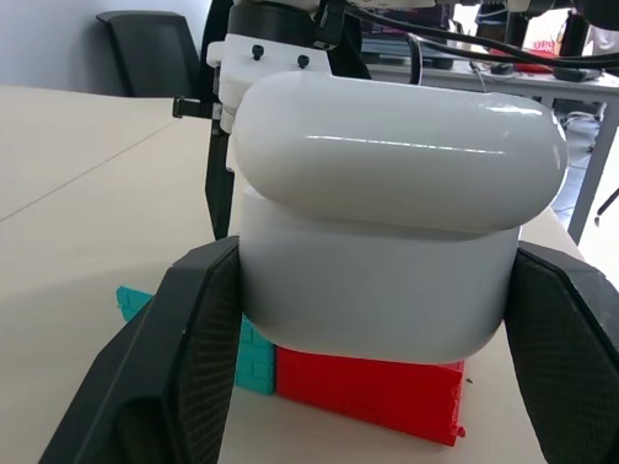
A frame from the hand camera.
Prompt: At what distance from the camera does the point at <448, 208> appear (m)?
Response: 0.074m.

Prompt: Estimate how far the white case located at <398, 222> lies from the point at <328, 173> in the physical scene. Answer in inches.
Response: 0.6in.

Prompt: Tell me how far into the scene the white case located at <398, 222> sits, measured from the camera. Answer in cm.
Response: 7.8cm.

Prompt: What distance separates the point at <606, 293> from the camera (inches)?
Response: 2.7in.

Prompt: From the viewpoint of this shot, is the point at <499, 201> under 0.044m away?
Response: No.

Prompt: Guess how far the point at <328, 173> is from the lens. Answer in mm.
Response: 74mm.

